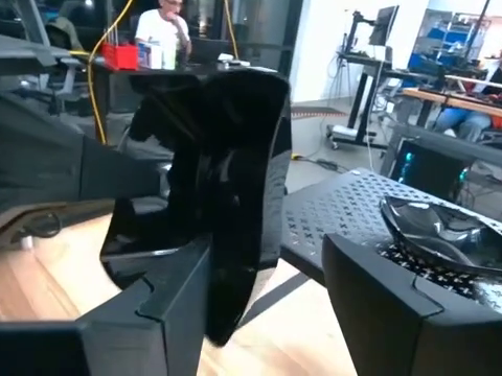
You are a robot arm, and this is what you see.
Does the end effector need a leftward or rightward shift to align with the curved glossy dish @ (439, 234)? That's right.
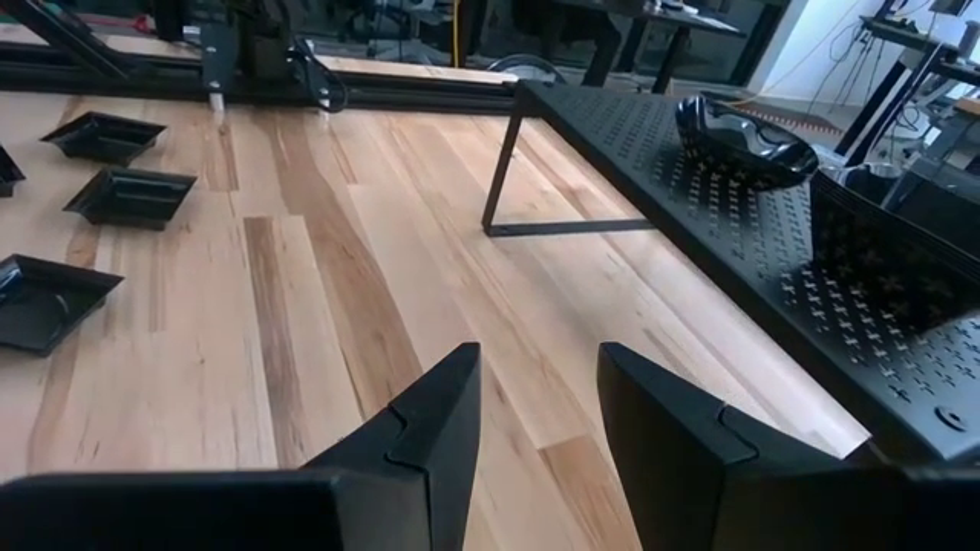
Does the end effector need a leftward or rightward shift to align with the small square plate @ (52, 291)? That's left.
